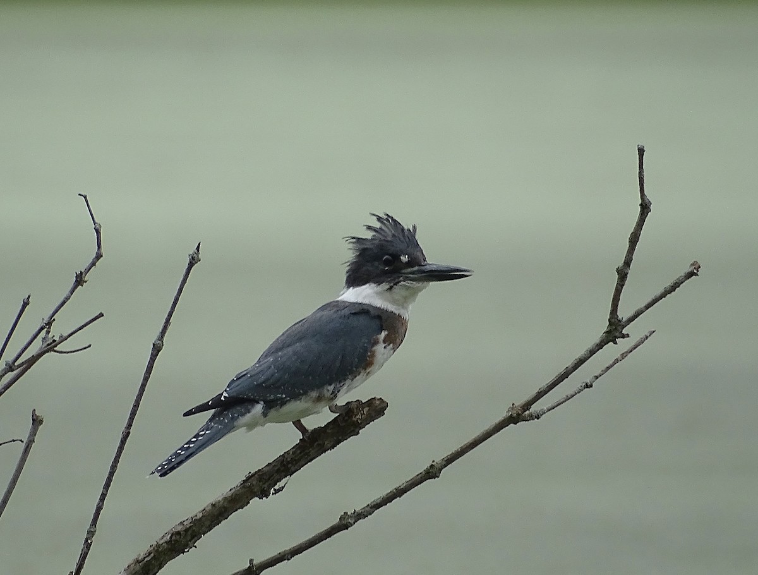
For this image, determine the depth of pixel (375, 235).
~100.3 cm
how far is it pixel (330, 390) to the belted kingfisher at (326, 343)
~3.8 cm
How far does the belted kingfisher lie from the point of view of this shot?
~95.3 cm
